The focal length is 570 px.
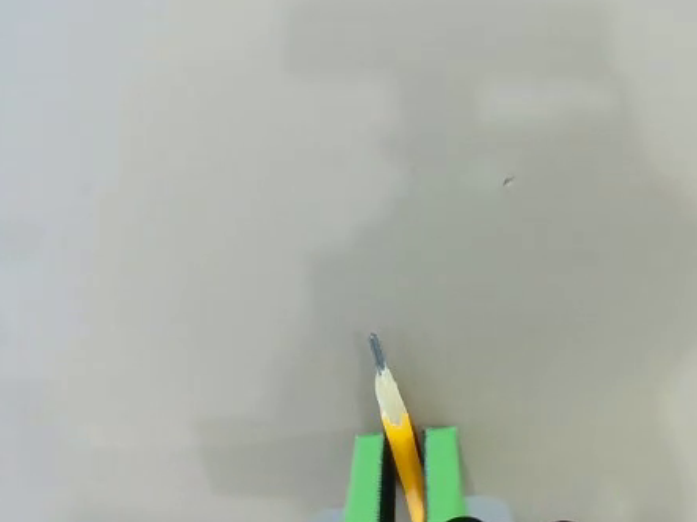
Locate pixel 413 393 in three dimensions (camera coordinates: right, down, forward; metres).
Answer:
(0.017, 0.036, 0.151)

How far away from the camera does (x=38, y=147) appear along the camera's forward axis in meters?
0.158

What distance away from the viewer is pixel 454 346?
146 millimetres

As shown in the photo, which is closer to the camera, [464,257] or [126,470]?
[464,257]

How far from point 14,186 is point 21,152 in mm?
11

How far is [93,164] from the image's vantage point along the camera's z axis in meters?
0.155

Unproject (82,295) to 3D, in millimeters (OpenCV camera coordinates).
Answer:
(-82, 9, 165)

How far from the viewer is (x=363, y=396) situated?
0.154 metres

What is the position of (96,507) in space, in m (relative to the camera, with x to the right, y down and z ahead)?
(-0.095, 0.088, 0.184)

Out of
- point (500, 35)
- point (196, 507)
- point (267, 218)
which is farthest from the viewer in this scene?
point (196, 507)

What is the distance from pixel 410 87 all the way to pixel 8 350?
0.158m

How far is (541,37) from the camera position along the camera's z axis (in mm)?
126

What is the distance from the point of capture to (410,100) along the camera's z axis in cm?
13.5

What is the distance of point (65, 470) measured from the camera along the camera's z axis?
0.183 metres

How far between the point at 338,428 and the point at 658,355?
0.091m

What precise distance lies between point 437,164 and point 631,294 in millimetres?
60

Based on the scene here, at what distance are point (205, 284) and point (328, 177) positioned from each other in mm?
46

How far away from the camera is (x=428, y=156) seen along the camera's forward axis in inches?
5.41

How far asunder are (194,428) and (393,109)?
109mm

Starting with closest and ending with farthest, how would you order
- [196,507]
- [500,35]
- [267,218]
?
[500,35] → [267,218] → [196,507]

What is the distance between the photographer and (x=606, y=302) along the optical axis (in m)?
0.136

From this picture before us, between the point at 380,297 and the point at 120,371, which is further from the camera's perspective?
the point at 120,371

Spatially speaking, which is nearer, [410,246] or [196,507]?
[410,246]
